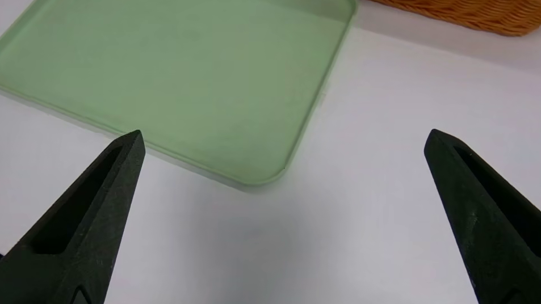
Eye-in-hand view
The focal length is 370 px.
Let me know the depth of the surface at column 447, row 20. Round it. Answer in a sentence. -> Measured from the camera, the surface at column 447, row 20 is 42 cm away.
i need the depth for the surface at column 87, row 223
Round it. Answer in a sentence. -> The surface at column 87, row 223 is at a depth of 8 cm.
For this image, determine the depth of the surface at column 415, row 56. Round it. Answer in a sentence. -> Relative to the camera, the surface at column 415, row 56 sits at a depth of 40 cm.
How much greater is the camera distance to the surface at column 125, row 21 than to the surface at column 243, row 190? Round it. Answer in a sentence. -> The surface at column 125, row 21 is more remote from the camera than the surface at column 243, row 190 by 10 cm.
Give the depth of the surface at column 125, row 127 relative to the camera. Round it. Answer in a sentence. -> The distance between the lens and the surface at column 125, row 127 is 37 cm.
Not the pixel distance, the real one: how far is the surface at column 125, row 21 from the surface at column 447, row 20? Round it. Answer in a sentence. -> The segment joining the surface at column 125, row 21 and the surface at column 447, row 20 has a length of 37 cm.
